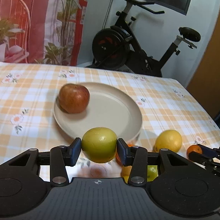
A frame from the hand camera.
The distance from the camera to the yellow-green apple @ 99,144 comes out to 138 millimetres.
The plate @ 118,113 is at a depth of 317 millimetres.
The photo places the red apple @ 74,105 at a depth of 257 millimetres.
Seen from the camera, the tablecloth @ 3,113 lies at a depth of 248 millimetres.
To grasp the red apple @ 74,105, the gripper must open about 66 millimetres.
